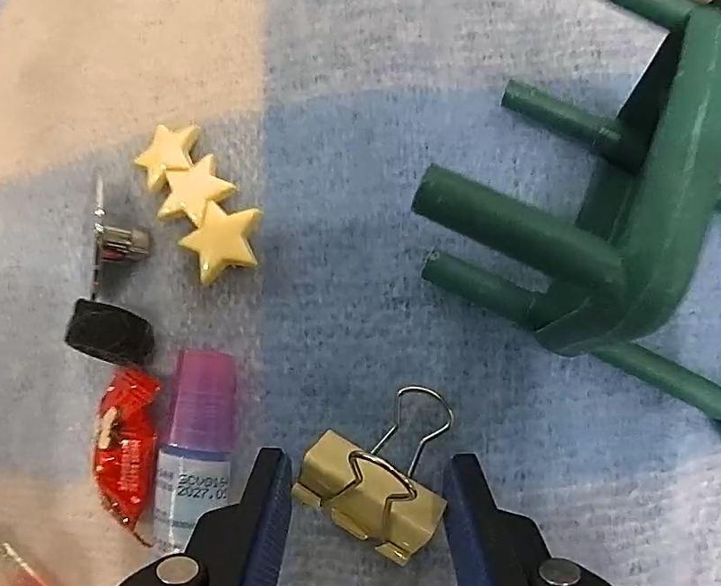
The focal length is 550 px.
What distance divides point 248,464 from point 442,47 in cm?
12.5

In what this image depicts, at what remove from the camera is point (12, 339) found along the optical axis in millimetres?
157

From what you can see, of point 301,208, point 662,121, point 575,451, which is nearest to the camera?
point 662,121

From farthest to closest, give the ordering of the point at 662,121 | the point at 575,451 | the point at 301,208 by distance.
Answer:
the point at 301,208 → the point at 575,451 → the point at 662,121

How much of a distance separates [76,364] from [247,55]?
4.21 inches

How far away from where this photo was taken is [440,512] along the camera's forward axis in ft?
0.390

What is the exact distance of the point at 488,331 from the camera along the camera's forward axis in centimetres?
13.1

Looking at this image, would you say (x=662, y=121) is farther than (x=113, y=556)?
No

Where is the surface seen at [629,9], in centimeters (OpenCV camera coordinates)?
(4.7, -5.1, 8.0)

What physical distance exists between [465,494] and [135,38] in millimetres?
173

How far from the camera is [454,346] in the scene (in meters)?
0.132

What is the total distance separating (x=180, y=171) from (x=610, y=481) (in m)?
0.139

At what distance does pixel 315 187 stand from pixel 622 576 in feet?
0.427

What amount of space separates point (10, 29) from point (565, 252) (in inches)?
9.29

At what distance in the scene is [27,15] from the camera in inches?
7.12

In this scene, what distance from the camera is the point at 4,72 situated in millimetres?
178

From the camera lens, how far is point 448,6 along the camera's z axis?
0.145 metres

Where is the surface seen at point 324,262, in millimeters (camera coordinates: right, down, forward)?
(-9, -8, 141)

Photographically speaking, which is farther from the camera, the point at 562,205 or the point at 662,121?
the point at 562,205

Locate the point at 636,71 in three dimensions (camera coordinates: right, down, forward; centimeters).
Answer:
(7.7, -6.4, 13.3)

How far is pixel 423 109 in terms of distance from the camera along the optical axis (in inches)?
5.58

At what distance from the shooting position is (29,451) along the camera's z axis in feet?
0.494
